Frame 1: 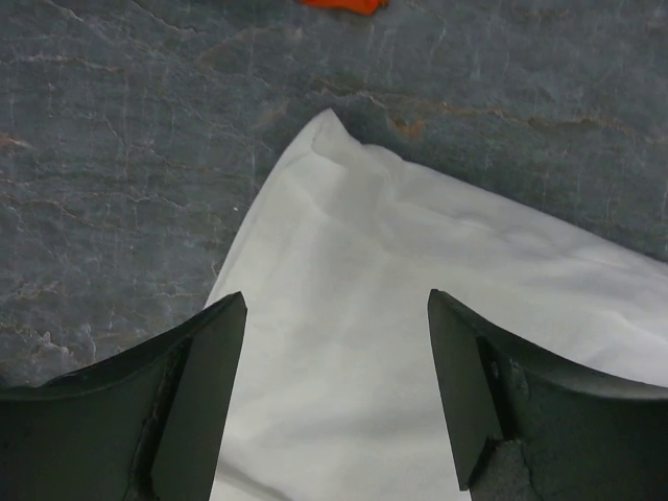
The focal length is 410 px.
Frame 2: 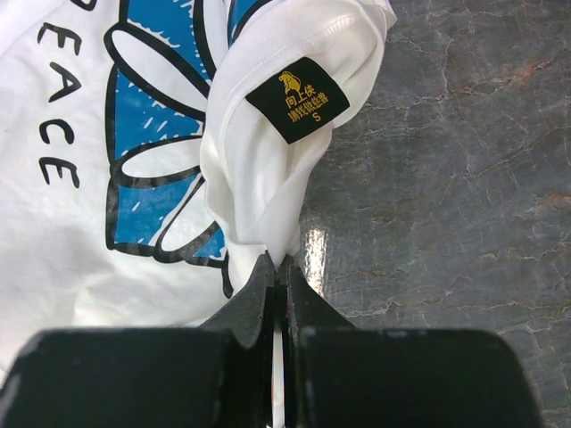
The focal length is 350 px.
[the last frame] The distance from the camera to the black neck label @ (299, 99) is 5.7 inches.
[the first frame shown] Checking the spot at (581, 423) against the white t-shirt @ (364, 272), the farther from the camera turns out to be the white t-shirt @ (364, 272).
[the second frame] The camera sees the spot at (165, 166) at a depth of 9.9 inches.
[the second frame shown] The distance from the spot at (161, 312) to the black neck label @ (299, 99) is 7.5 inches.
